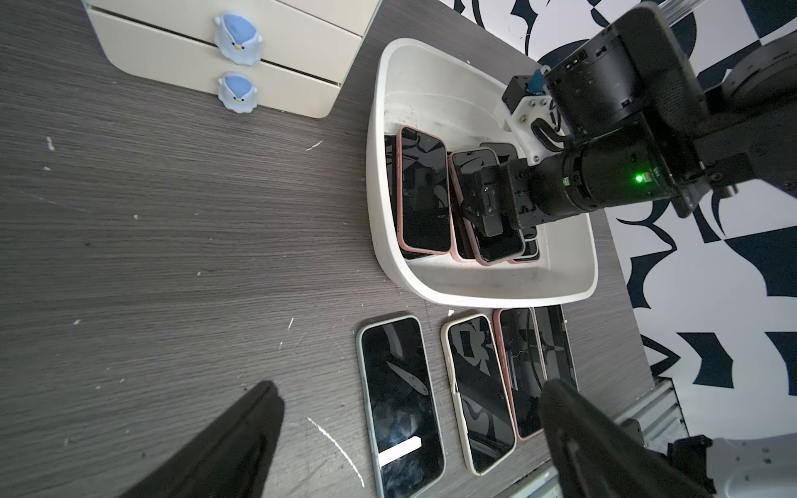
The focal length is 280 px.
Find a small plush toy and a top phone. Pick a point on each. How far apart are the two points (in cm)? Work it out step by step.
Small plush toy: at (239, 40), depth ≈ 19.5 cm
Top phone: at (421, 167), depth ≈ 34.7 cm
Gap in the image plane ≈ 14.5 cm
Depth gap = 34.7 - 19.5 = 15.2 cm
Straight-line distance = sqrt(gap in the image plane^2 + depth gap^2) = sqrt(14.5^2 + 15.2^2) = 21.0 cm
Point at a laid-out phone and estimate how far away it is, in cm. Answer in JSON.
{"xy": [408, 453], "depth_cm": 26.7}
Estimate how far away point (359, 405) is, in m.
0.26
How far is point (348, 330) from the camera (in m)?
0.27
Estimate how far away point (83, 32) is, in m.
0.22
